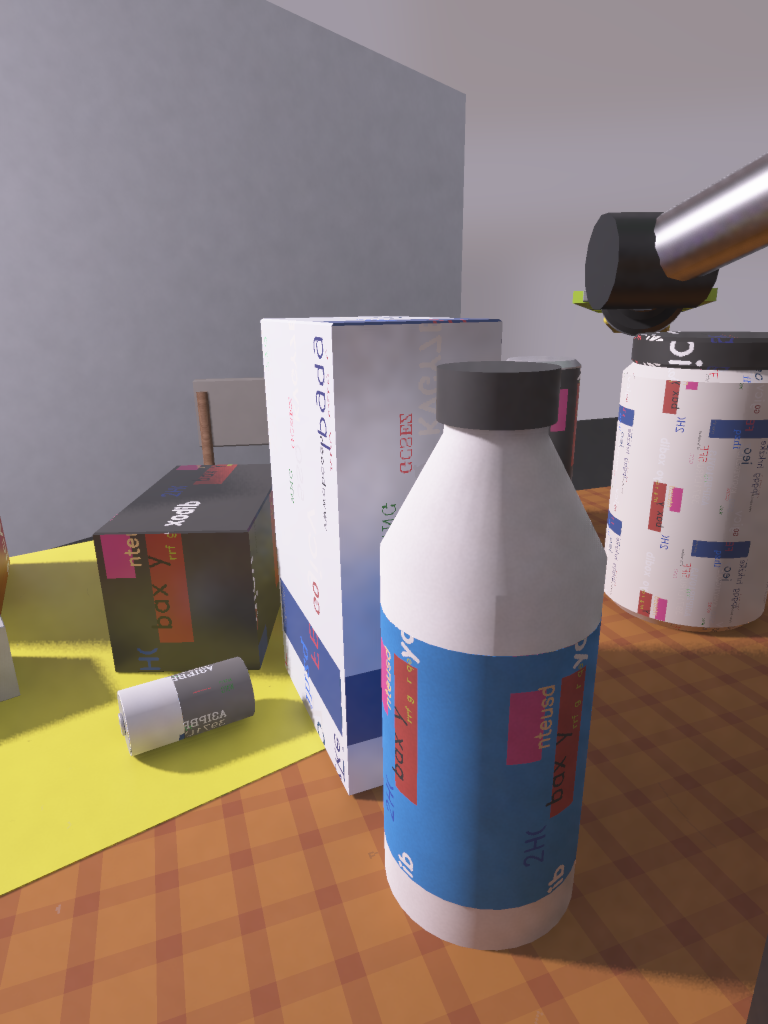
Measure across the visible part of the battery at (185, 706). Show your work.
Actual size ≈ 2.5 cm
Opposite edges: (176, 674), (194, 734)
Size in the image = √((194 - 176)² + (734 - 674)²) = 63 px
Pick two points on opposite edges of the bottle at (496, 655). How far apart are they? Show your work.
Actual size ≈ 5.5 cm
Opposite edges: (381, 655), (597, 655)
Size in the image = 597 - 381 = 216 px
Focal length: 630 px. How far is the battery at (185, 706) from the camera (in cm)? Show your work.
Distance from the camera = focal length × actual size / size in the image = 630 × 2.5 / 63 = 25.0 cm
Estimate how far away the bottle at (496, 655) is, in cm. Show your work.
Distance from the camera = focal length × actual size / size in the image = 630 × 5.5 / 216 = 16.0 cm
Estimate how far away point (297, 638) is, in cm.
27.5
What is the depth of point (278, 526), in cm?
28.1
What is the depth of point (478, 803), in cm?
15.9
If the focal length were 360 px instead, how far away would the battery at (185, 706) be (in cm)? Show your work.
Distance from the camera = focal length × actual size / size in the image = 360 × 2.5 / 63 = 14.3 cm
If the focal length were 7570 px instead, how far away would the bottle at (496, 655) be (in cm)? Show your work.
Distance from the camera = focal length × actual size / size in the image = 7570 × 5.5 / 216 = 192.8 cm
